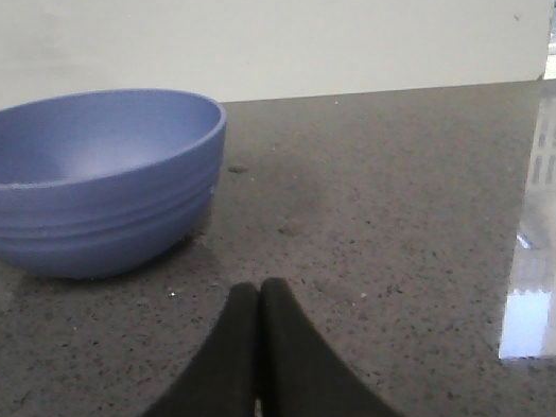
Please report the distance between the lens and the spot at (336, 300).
10 inches
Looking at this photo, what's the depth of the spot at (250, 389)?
3 inches
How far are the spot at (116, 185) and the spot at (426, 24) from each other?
18 inches
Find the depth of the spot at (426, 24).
22 inches
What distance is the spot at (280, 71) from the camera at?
22 inches
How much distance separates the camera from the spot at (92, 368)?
8 inches
